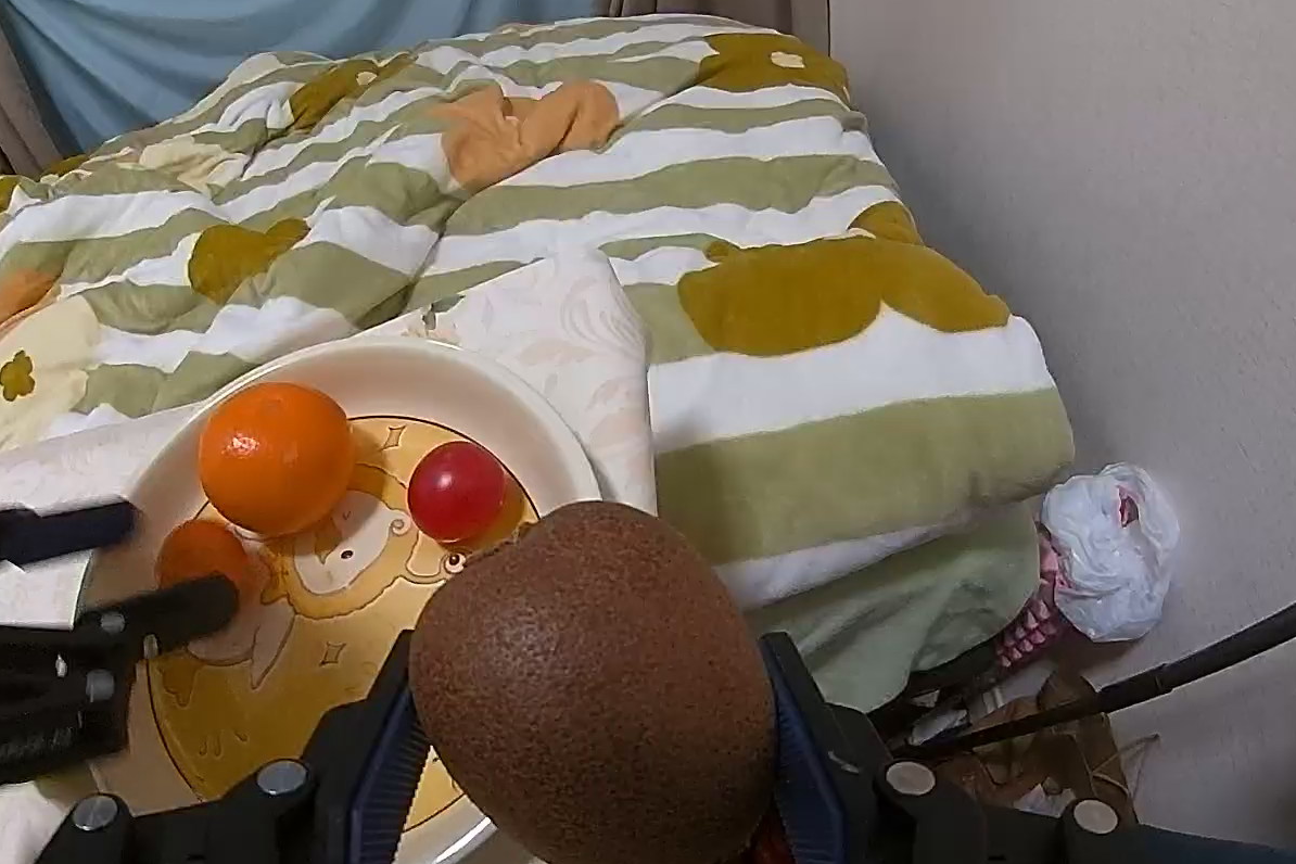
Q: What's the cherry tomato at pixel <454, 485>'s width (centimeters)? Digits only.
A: 3.4
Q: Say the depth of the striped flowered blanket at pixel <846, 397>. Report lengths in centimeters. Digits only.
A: 37.3
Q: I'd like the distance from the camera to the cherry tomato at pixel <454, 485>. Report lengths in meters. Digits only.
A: 0.206
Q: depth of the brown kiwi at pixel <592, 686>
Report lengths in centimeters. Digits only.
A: 8.4
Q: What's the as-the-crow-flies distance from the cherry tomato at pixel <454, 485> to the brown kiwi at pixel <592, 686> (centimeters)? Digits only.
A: 13.2
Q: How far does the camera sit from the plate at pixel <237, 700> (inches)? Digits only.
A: 7.8
